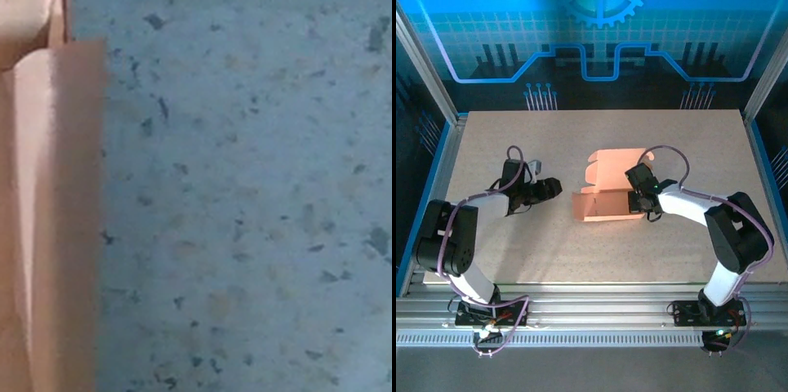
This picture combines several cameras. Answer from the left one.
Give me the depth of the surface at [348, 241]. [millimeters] Looks like 124 mm.
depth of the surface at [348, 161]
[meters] It's about 0.125 m away.
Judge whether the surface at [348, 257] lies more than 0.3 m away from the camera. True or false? false
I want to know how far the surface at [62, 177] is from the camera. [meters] About 0.069 m from the camera.
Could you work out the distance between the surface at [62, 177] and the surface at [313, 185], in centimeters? Straight line: 6.2 cm.
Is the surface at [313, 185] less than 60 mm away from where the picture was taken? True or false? false
